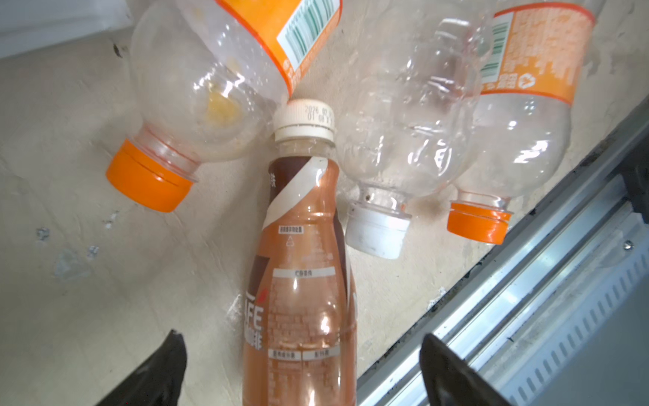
(1) the brown bottle near column 299, row 295 vs pixel column 444, row 225, which is further away
Solution: Of the brown bottle near column 299, row 295 and pixel column 444, row 225, the one farther from the camera is pixel column 444, row 225.
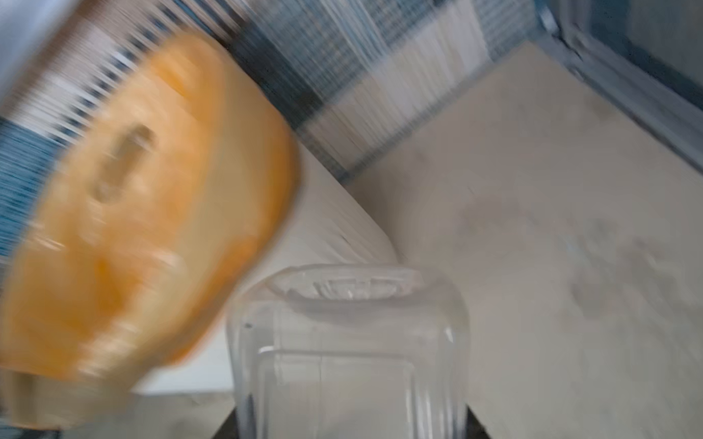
(2) pixel column 630, row 274 vs pixel column 266, row 116, which is further away
Solution: Of pixel column 630, row 274 and pixel column 266, row 116, the one farther from the camera is pixel column 630, row 274.
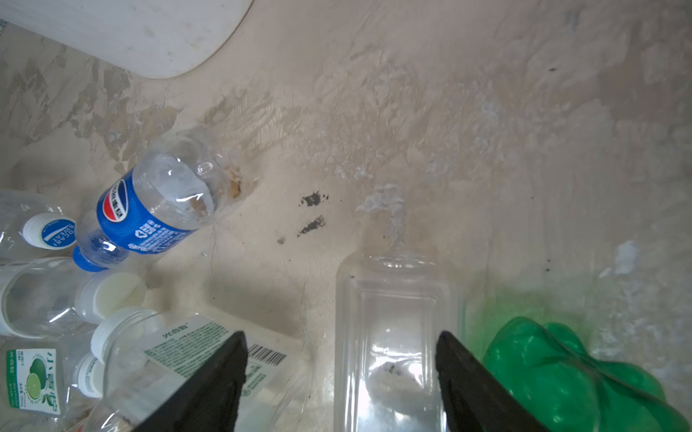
(3) pixel column 576, row 338 vs pixel column 380, row 120, which is further away
Solution: Of pixel column 576, row 338 and pixel column 380, row 120, the one farther from the camera is pixel column 380, row 120.
